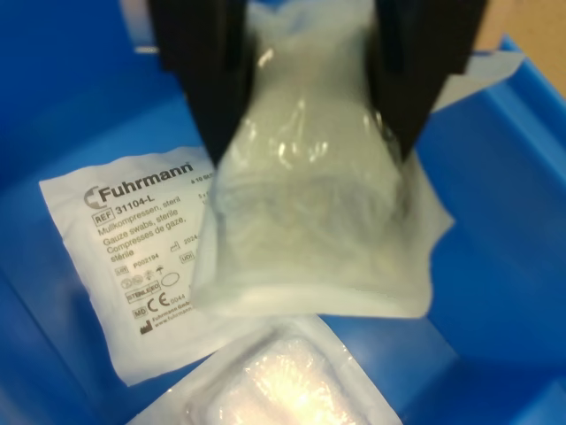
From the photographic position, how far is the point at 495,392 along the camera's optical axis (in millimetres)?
195

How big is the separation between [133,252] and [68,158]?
0.07 meters

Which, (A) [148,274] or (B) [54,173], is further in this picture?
(B) [54,173]

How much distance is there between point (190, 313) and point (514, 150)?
0.374 ft

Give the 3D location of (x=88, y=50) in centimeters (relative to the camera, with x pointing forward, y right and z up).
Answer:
(22.8, -8.1, 6.6)

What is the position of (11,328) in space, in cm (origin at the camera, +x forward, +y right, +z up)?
(18.4, -9.1, -3.9)

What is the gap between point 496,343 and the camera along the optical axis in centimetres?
20.2

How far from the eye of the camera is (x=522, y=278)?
0.17 metres

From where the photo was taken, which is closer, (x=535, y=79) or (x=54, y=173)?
(x=535, y=79)

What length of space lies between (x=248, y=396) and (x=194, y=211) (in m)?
0.07

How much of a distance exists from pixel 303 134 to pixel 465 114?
0.07 meters

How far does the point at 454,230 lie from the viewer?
183 millimetres

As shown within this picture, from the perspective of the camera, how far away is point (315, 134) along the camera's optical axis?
10.0cm

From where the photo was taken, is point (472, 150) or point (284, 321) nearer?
point (472, 150)

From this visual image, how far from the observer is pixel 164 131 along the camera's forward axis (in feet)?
0.83

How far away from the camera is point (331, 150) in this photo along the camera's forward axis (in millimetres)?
99

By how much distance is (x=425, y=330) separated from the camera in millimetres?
235

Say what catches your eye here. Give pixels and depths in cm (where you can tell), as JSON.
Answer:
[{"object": "bin wall", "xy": [521, 159], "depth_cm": 14.1}, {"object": "packet", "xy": [309, 221]}]
